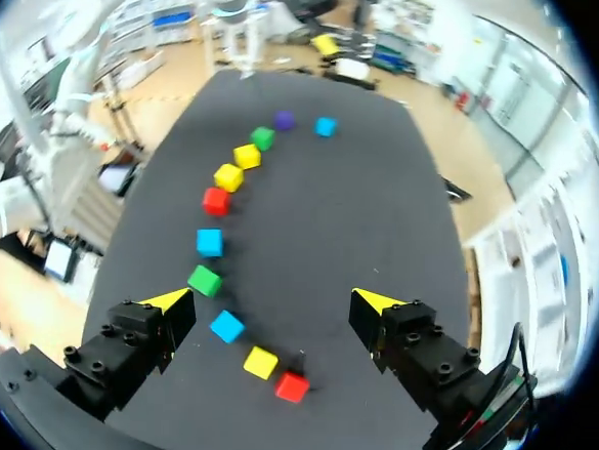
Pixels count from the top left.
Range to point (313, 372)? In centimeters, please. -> 24.0 centimeters
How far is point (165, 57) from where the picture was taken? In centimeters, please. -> 214.8 centimeters
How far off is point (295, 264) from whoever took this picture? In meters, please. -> 0.307 meters
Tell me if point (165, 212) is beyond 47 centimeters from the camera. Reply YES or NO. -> NO
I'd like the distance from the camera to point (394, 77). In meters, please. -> 2.785 meters
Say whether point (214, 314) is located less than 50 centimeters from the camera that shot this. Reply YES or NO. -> YES
